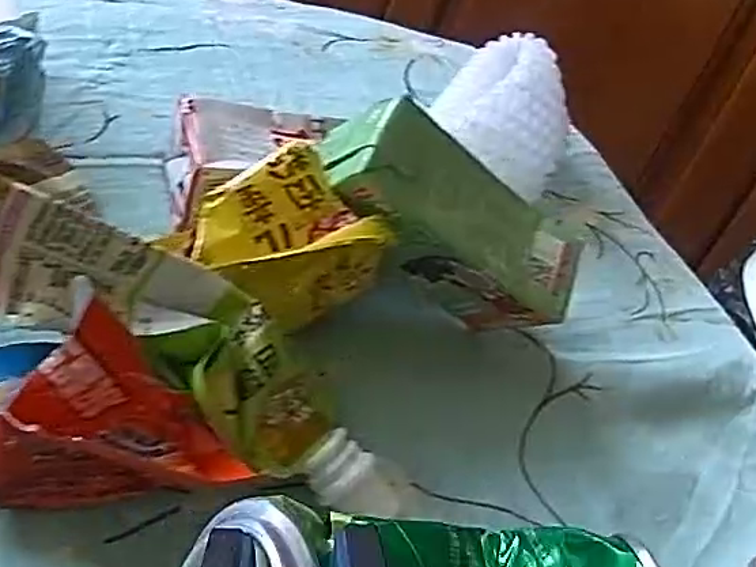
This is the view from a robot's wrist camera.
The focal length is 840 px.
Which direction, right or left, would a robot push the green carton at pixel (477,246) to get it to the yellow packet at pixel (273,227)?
Left
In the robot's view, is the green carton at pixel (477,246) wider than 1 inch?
Yes
